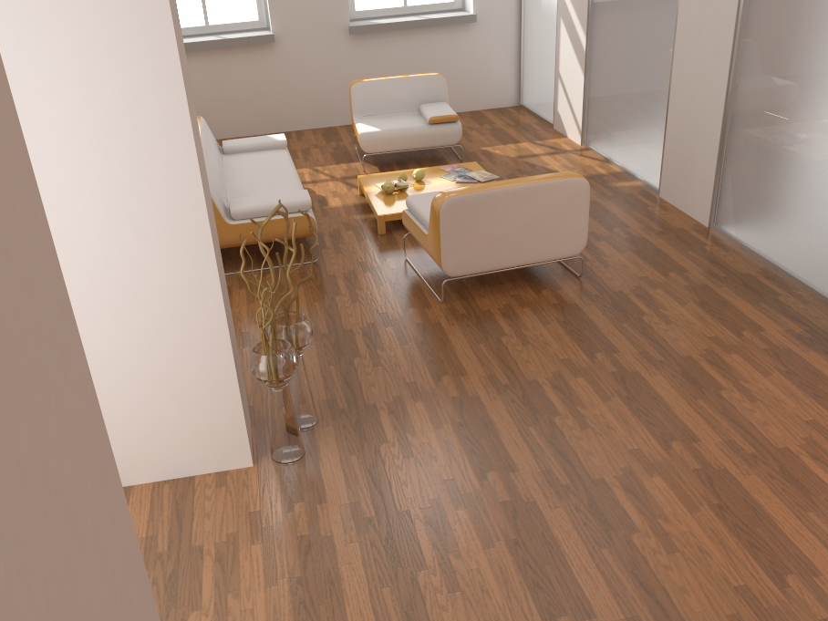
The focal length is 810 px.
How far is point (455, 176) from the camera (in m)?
6.41
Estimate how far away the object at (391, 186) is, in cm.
617.8
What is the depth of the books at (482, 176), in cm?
632.3
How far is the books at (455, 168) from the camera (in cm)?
655.9
